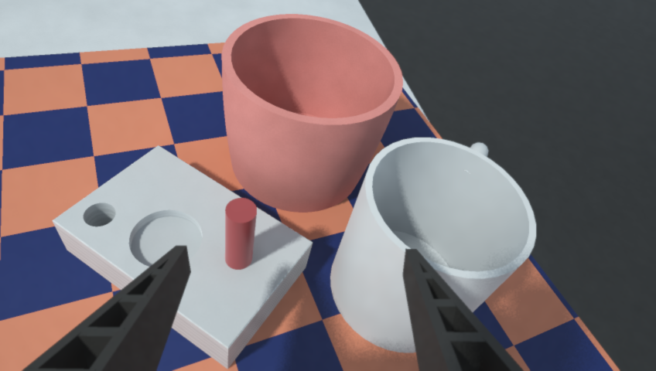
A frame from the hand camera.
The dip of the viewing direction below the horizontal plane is 49 degrees.
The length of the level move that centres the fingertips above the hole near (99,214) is 104 millimeters.
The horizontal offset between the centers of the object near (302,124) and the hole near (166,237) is 106 millimeters.
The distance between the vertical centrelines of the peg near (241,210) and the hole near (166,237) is 36 millimeters.
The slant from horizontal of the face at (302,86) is 85 degrees.
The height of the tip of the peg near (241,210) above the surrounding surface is 38 millimeters.
